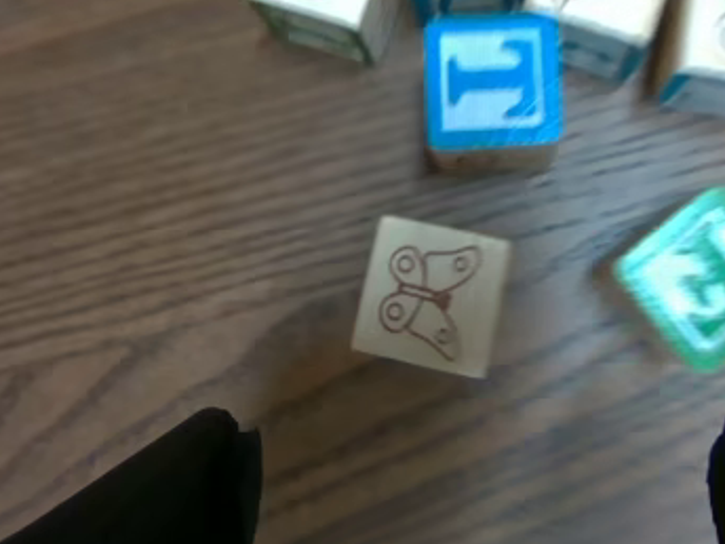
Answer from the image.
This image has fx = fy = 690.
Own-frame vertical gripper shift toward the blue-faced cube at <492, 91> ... Up.
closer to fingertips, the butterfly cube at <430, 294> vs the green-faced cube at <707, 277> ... The butterfly cube.
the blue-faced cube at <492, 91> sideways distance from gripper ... Right by 0.8 centimetres.
